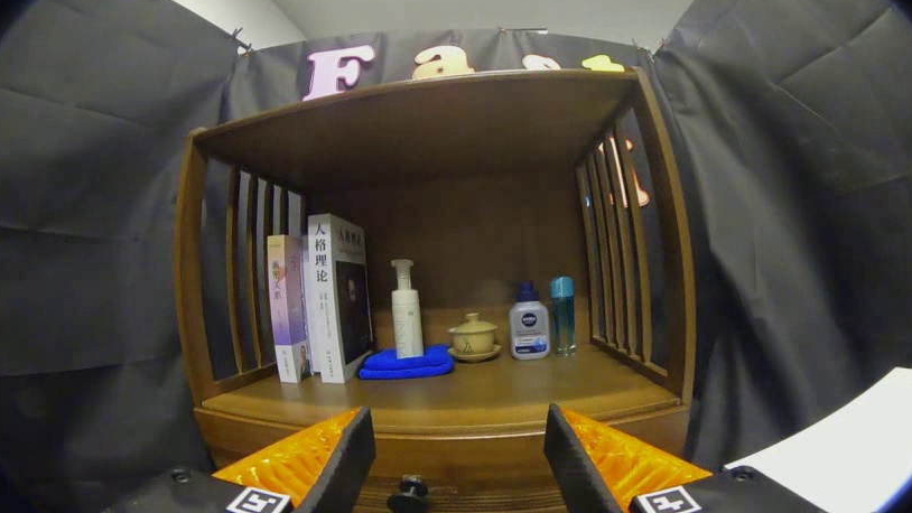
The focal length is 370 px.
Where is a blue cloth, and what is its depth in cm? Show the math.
Location: (385, 366)
Opposite edges: (362, 367), (452, 359)
Size in the image = √((452 − 362)² + (367 − 359)²) = 90 px
Physical size ≈ 12.9 cm
Distance = focal length × physical size / size in the image = 370 × 12.9 / 90 = 53.0 cm
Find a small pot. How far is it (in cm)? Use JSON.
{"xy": [475, 341], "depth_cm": 55.8}
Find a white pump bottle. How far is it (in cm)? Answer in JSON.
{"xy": [406, 296], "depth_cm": 56.2}
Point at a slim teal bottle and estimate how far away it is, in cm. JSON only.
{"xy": [560, 288], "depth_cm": 55.6}
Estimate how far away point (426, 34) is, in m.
1.425
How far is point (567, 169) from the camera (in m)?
0.649
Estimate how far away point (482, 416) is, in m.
0.335
